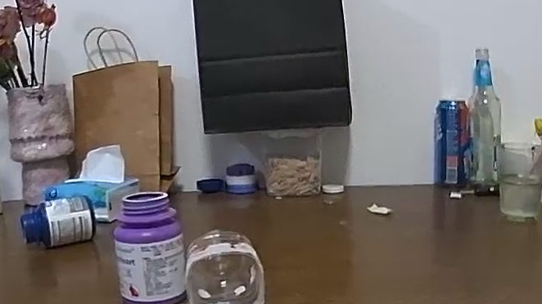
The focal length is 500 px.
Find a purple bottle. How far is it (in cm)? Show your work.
Location: (148, 261)
Endpoints: (115, 255), (183, 246)
Apparent size = sqrt((183 - 115)^2 + (255 - 246)^2) = 69 px
Real size: about 6.2 cm
Distance = focal length * real size / apparent size = 500 * 6.2 / 69 = 44.9 cm
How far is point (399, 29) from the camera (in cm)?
85.1
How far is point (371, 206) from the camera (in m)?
0.781
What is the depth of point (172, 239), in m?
0.445
